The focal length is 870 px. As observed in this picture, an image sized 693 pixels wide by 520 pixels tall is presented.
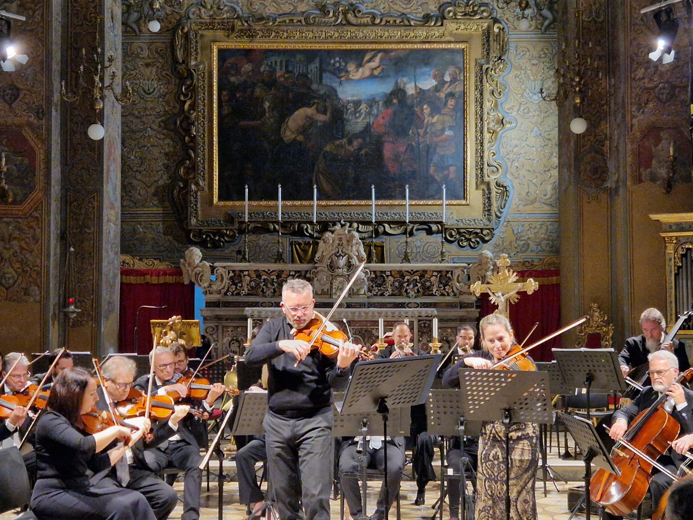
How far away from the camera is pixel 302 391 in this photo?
5199 mm

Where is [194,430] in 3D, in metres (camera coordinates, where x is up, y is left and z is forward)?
(-1.38, 1.23, 7.03)

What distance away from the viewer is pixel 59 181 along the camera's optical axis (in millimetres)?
11727

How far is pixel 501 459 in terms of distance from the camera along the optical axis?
18.2 ft

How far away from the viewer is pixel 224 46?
14.5m

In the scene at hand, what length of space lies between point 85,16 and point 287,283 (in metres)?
8.32

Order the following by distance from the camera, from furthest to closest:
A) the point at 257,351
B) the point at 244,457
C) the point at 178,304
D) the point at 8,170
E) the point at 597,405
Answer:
the point at 178,304
the point at 8,170
the point at 597,405
the point at 244,457
the point at 257,351

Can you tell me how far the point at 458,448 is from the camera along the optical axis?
6.88 m

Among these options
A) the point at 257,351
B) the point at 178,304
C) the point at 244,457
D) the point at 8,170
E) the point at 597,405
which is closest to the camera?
the point at 257,351

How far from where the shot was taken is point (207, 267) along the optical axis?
12.1 meters

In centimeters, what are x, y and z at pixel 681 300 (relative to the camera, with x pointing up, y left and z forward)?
(-47, -383, 991)

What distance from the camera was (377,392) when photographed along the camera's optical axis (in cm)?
522

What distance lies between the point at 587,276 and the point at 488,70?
4.55 metres

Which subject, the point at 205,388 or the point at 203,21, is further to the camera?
the point at 203,21

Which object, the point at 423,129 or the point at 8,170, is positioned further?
the point at 423,129

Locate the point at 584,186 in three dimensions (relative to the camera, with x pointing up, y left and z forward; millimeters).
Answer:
(991, -3195, 11648)

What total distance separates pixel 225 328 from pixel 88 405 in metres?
7.00

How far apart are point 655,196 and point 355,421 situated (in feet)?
20.8

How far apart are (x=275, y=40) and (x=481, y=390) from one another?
10456 millimetres

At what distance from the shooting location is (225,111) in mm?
14508

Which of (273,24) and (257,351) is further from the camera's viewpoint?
(273,24)

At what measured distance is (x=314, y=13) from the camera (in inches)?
577

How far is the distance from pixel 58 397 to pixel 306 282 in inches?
61.0
